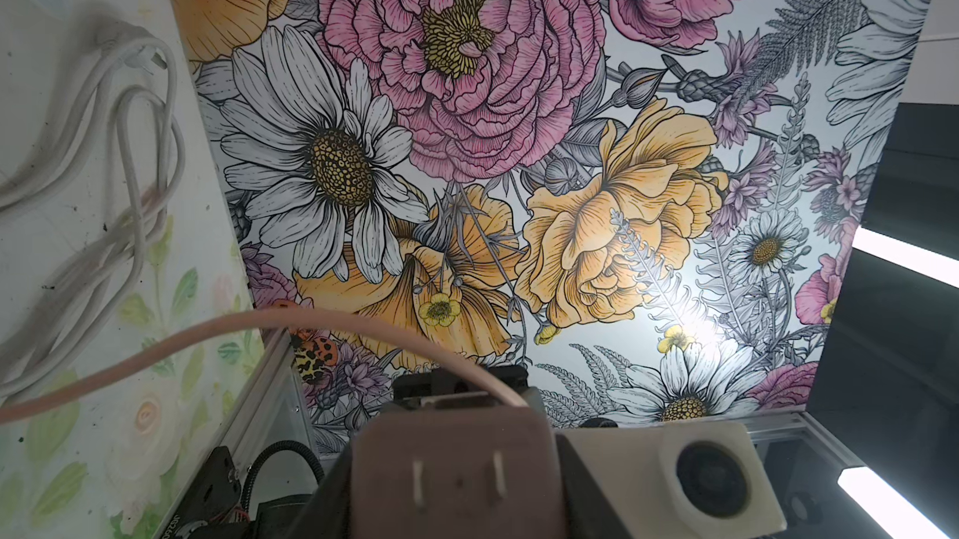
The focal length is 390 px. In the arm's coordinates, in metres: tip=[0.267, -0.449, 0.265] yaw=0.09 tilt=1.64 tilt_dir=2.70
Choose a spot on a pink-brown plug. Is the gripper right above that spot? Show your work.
Pink-brown plug: at (458, 494)
Going straight down, the gripper lands: left of the image
Gap right in the image ≈ 0.007 m
Gap up in the image ≈ -0.020 m
Image right, in the arm's axes = (cos(yaw), sin(yaw)) = (cos(0.09), sin(0.09)) = (0.996, 0.090)
Image up, in the arm's axes = (-sin(yaw), cos(yaw)) = (-0.090, 0.996)
Move = gap right × image right + gap up × image up = 0.007 × (0.996, 0.090) + (-0.020) × (-0.090, 0.996) = (0.009, -0.019) m
New position = tip + move = (0.267, -0.449) + (0.009, -0.019) = (0.276, -0.468) m
Distance to move = √(0.009² + (-0.019)²) = 0.021 m
Lined up (within 0.02 m)? 0.021 ≥ 0.02, so no
